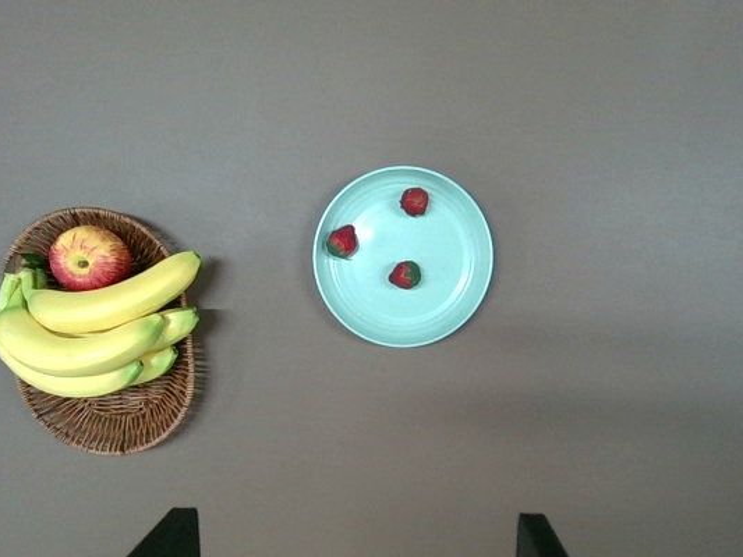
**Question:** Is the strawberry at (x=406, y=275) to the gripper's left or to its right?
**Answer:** right

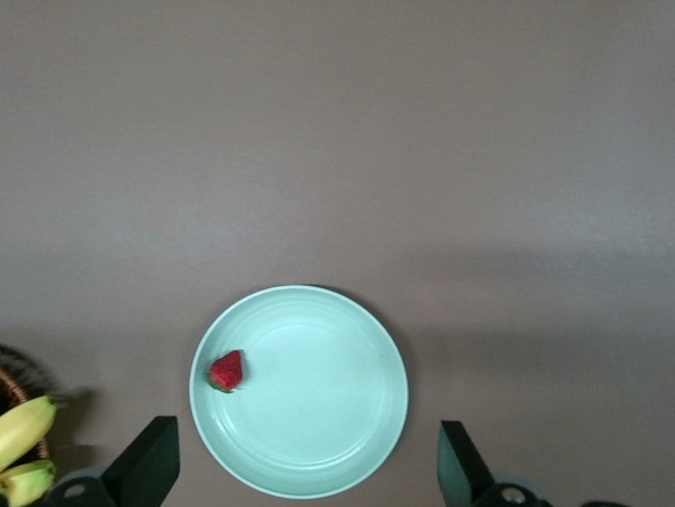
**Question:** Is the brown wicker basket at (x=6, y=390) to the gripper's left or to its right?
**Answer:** left

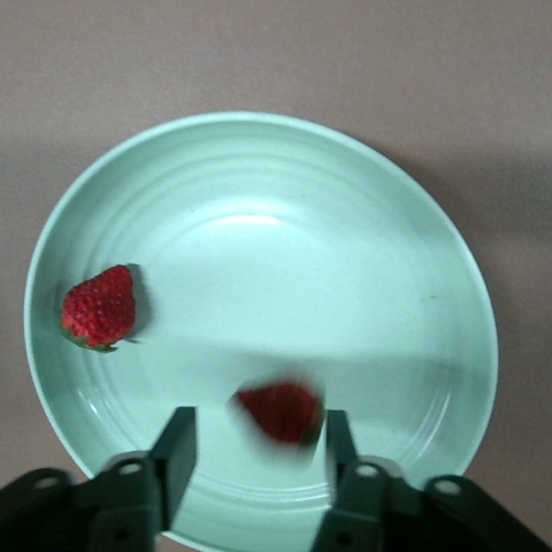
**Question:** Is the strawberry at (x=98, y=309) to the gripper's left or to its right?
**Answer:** left

